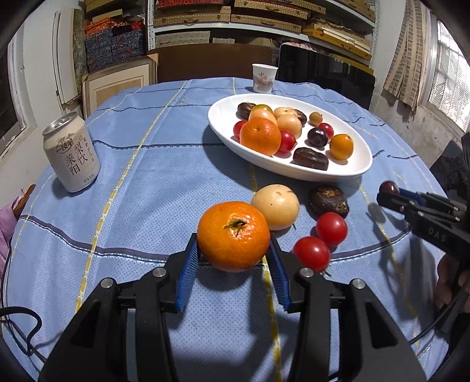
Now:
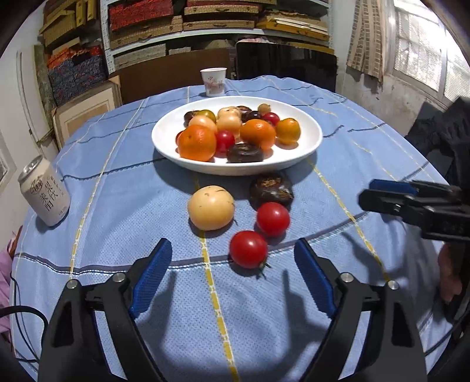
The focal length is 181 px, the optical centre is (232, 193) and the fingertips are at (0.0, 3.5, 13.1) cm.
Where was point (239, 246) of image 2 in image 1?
[305, 251]
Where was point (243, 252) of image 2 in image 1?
[308, 257]
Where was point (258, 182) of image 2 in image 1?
[319, 190]
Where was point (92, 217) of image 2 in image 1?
[126, 192]
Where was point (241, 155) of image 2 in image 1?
[313, 160]
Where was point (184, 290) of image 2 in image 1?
[239, 291]
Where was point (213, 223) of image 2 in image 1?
[278, 224]
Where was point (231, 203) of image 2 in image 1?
[298, 206]
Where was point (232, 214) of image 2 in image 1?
[296, 218]
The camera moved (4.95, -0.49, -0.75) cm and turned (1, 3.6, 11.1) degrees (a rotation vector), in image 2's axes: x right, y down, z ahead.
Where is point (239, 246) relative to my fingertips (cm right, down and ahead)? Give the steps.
In image 1: (305, 251)
Lens distortion: too large to triangulate
Estimated depth ≈ 12.8 cm
Right of the camera = (x - centre x) × depth / focal length = (239 - 232) × 12.8 / 181 = 0.5 cm
Down from the camera = (y - centre y) × depth / focal length = (246 - 193) × 12.8 / 181 = 3.7 cm
Offset = (right, down, depth) - fingertips = (0.5, 3.7, 12.8) - (0.0, 3.5, 13.1) = (0.5, 0.2, -0.3) cm
Is that point where the fingertips would close? yes
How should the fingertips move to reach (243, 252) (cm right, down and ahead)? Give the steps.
In image 1: (308, 257)
Lens distortion: too large to triangulate
Estimated depth ≈ 12.6 cm
Right of the camera = (x - centre x) × depth / focal length = (243 - 232) × 12.6 / 181 = 0.8 cm
Down from the camera = (y - centre y) × depth / focal length = (252 - 193) × 12.6 / 181 = 4.1 cm
Offset = (right, down, depth) - fingertips = (0.8, 4.1, 12.6) - (0.0, 3.5, 13.1) = (0.8, 0.6, -0.5) cm
Is that point where the fingertips would close? yes
